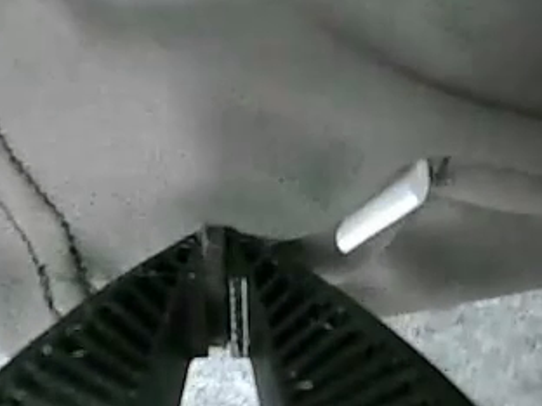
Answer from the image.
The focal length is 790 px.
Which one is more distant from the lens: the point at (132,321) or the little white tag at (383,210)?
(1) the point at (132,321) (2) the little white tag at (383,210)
2
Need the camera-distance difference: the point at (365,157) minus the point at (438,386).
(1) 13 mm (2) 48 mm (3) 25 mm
2
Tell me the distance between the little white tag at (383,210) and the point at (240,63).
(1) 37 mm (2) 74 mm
1
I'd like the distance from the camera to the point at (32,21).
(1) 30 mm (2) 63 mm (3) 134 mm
3
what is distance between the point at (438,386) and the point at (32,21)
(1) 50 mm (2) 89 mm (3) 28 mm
2
